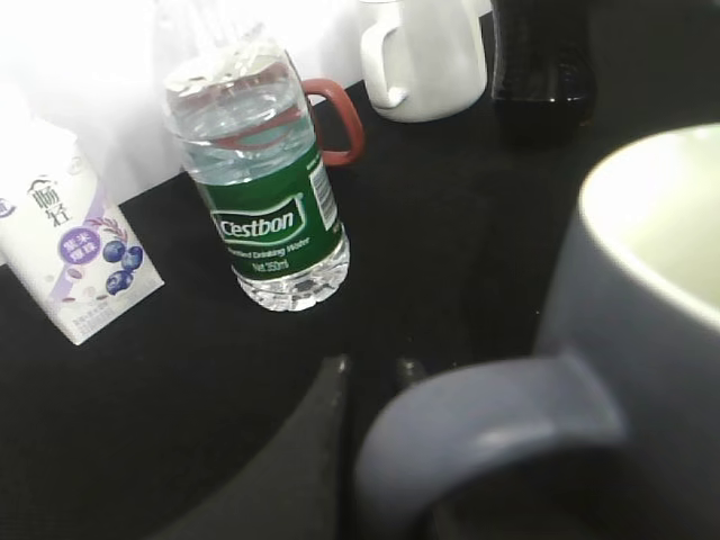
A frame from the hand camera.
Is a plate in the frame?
no

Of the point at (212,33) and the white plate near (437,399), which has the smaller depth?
The camera can't see the white plate from here.

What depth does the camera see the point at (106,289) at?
approx. 11.3 in

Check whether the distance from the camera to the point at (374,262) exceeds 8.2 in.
yes

